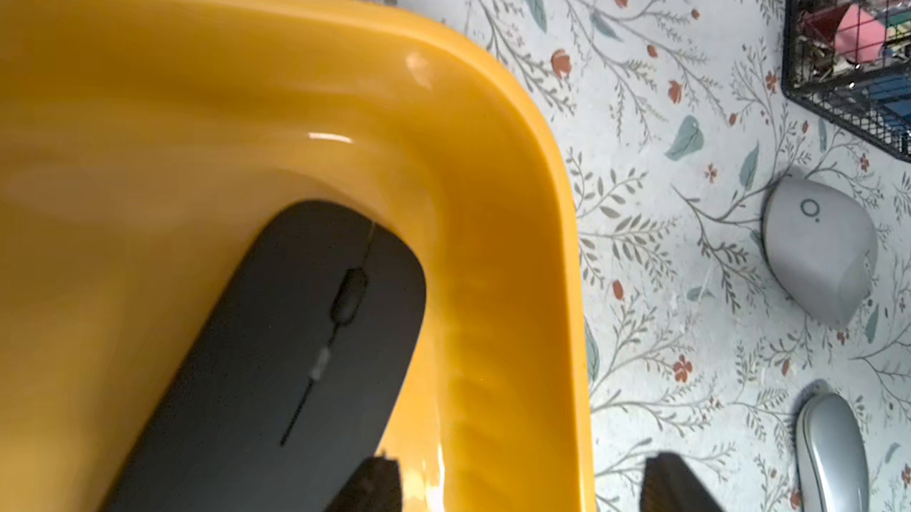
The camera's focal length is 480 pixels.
If the gripper were to line up with the white mouse @ <819, 228>, would it shift left or right?
A) right
B) left
A) right
remaining gripper advance to the white mouse @ <819, 228>?
A) 18 cm
B) 40 cm
A) 18 cm
